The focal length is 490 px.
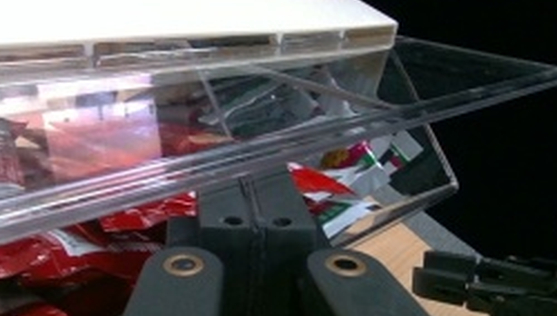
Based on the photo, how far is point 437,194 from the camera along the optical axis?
0.842ft

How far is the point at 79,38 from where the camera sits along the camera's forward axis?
149 mm

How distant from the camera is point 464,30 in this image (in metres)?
1.162

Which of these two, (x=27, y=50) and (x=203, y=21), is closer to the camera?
(x=27, y=50)

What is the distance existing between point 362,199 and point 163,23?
119mm

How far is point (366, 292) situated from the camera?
0.237 ft

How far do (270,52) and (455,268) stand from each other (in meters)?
0.282

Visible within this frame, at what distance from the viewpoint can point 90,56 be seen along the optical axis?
6.11 inches

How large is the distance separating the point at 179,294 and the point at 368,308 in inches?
1.05

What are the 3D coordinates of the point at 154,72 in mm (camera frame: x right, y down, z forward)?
(-45, -31, 174)

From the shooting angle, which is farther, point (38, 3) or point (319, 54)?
point (319, 54)

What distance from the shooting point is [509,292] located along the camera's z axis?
1.254ft

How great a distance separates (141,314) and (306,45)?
0.628 ft

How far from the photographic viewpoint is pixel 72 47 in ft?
0.487

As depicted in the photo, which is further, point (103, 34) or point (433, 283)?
point (433, 283)

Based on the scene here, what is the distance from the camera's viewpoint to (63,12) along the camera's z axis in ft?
0.517

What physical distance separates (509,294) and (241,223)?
342mm

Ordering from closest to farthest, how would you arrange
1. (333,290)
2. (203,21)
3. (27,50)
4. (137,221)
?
(333,290), (137,221), (27,50), (203,21)

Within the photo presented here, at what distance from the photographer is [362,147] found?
0.789 ft

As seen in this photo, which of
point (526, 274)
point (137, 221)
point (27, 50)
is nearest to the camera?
point (137, 221)

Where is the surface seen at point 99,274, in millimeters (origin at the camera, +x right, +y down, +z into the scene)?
(-41, 27, 105)

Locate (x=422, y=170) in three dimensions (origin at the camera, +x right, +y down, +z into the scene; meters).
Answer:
(0.072, 0.007, 0.263)

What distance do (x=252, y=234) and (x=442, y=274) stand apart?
0.350m
